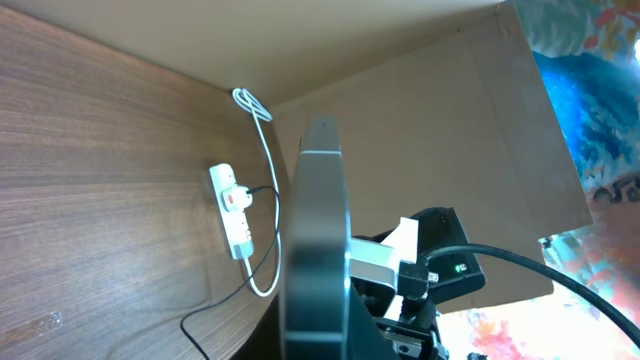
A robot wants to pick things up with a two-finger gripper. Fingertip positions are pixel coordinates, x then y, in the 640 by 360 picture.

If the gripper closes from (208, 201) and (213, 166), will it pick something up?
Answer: No

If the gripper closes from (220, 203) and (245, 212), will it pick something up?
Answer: Yes

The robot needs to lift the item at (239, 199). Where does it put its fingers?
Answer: [[243, 178], [250, 216]]

